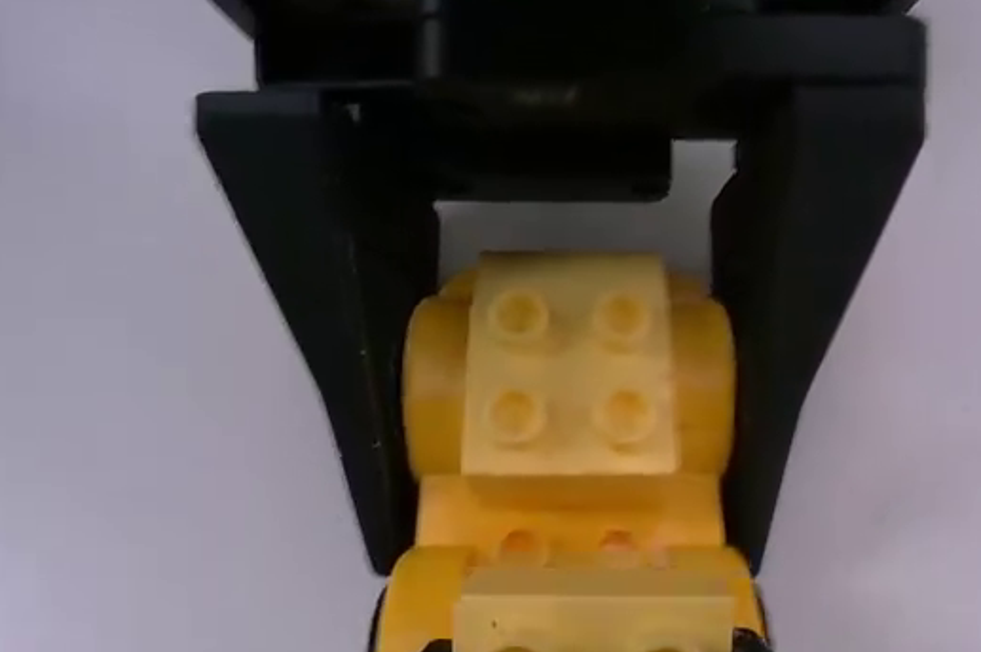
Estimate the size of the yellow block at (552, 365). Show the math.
Actual size ≈ 3.1 cm
Edges: (465, 365), (670, 365)
Size in the image = 670 - 465 = 205 px
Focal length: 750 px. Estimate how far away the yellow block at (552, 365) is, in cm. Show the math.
Distance = focal length × actual size / size in the image = 750 × 3.1 / 205 = 11.3 cm
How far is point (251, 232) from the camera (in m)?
0.10
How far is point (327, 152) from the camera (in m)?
0.10
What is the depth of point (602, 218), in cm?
17.9
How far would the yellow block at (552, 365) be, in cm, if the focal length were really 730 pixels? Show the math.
Distance = focal length × actual size / size in the image = 730 × 3.1 / 205 = 11.0 cm
